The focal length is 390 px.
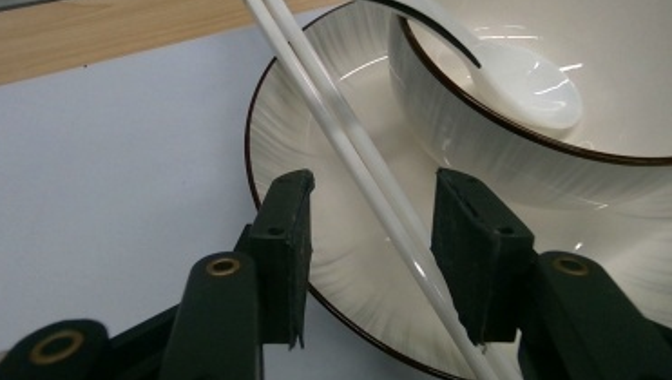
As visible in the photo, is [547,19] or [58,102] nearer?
[547,19]

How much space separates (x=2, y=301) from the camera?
14.2cm

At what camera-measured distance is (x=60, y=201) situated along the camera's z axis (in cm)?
16.2

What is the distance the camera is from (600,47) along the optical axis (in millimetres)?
158

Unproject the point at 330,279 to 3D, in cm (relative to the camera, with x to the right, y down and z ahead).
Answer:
(-0.2, 3.0, 13.3)

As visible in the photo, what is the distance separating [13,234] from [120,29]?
5.94 inches

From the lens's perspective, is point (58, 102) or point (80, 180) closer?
point (80, 180)

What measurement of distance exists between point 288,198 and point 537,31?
141 millimetres

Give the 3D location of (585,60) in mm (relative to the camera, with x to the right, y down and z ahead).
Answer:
(104, -54, 162)

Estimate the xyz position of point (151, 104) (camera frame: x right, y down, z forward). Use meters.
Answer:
(-0.090, -0.042, 0.190)

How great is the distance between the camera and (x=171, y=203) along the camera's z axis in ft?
0.538

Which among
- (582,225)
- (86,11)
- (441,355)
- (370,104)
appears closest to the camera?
(441,355)

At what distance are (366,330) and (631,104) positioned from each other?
13.4 cm

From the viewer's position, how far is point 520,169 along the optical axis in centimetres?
10.8

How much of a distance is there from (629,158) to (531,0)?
0.311 ft

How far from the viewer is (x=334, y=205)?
0.158 m

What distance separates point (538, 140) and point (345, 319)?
0.071 meters

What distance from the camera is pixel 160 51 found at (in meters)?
0.208

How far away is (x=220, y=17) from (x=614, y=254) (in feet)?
0.830

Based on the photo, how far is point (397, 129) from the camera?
17.9 centimetres

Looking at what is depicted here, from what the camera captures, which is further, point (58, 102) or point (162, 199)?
point (58, 102)

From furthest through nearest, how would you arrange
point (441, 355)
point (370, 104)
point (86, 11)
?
1. point (86, 11)
2. point (370, 104)
3. point (441, 355)

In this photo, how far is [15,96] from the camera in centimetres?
18.8
